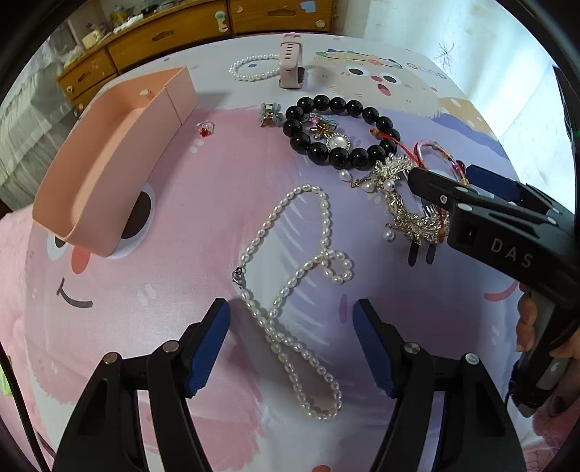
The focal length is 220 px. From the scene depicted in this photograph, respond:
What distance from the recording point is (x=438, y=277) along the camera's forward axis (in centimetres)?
12.8

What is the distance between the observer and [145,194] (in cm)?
14.9

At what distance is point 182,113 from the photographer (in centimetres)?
16.6

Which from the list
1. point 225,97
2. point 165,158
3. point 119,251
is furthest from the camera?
point 225,97

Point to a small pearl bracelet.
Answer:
[254, 67]

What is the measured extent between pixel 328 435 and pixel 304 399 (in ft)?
0.106

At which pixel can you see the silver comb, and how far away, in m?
(417, 226), 0.133 m

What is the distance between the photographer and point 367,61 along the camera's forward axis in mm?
217

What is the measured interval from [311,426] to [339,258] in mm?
106

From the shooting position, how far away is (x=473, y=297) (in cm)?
12.2

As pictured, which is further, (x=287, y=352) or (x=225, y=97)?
(x=225, y=97)

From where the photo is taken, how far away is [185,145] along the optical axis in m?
0.163

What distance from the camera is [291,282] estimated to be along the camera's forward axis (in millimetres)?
127

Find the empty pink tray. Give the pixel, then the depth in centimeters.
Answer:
(109, 160), 10.6 centimeters

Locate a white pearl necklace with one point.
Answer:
(293, 282)

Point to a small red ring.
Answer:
(205, 129)

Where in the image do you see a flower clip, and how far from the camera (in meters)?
[270, 114], 0.157 meters

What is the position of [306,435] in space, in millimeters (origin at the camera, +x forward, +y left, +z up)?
(99, -11, -114)

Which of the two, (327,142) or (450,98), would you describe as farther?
(450,98)

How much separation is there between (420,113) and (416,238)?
158 mm

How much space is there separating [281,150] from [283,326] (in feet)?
0.405

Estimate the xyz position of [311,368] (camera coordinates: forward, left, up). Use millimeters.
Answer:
(113, -13, -69)

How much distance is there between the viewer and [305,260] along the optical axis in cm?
13.3
